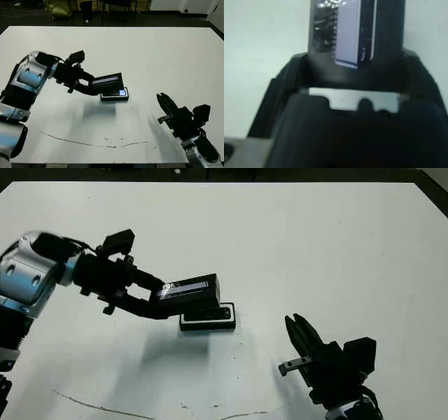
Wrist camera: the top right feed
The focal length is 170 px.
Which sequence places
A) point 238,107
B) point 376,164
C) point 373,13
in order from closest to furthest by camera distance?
point 376,164
point 373,13
point 238,107

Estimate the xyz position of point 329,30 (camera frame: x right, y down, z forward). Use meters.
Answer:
(-0.004, -0.031, 0.096)

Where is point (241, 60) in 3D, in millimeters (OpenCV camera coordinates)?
(-107, -27, 200)

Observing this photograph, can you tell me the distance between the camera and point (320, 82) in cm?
10.1

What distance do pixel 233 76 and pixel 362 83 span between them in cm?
16.3

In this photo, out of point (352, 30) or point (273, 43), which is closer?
point (352, 30)

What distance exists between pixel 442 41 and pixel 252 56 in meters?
0.234

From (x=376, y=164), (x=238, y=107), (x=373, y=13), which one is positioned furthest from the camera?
(x=238, y=107)

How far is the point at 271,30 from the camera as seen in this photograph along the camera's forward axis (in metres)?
0.207

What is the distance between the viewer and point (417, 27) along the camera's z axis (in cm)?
20.2

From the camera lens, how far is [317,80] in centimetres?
10.1

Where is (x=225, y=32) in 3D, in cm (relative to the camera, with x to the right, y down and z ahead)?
(-13.3, -6.3, 20.9)

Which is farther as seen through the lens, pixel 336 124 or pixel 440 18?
pixel 440 18

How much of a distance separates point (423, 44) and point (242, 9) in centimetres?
23.6

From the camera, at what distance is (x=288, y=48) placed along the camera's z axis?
0.202 m

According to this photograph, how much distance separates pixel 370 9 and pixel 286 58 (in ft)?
0.441

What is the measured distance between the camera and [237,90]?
193mm

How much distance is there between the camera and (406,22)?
20.3 cm

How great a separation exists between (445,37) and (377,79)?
0.551ft

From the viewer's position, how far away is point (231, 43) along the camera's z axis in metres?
0.205

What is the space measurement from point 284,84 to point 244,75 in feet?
0.458

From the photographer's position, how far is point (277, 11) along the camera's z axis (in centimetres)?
21.4

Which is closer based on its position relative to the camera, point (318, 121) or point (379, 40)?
point (318, 121)
